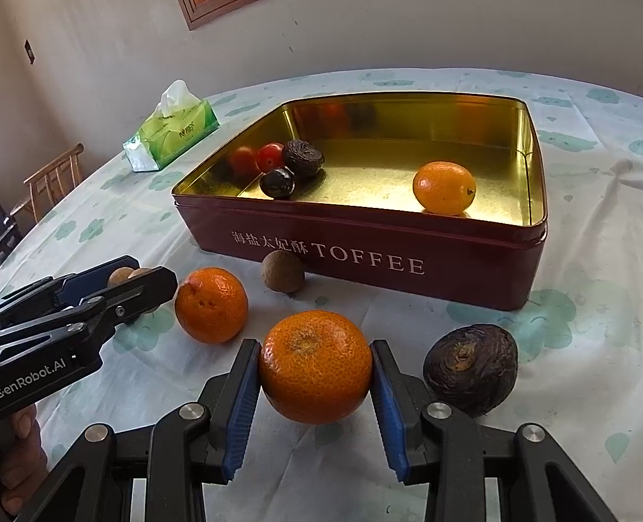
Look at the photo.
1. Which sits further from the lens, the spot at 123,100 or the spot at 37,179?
The spot at 123,100
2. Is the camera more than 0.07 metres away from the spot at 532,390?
Yes
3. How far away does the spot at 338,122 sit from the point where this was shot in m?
0.308 metres
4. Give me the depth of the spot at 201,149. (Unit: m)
0.431 metres
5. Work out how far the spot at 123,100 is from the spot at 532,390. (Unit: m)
1.657 metres
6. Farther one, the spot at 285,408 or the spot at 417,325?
The spot at 417,325
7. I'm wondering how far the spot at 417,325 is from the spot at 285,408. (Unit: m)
0.079 metres
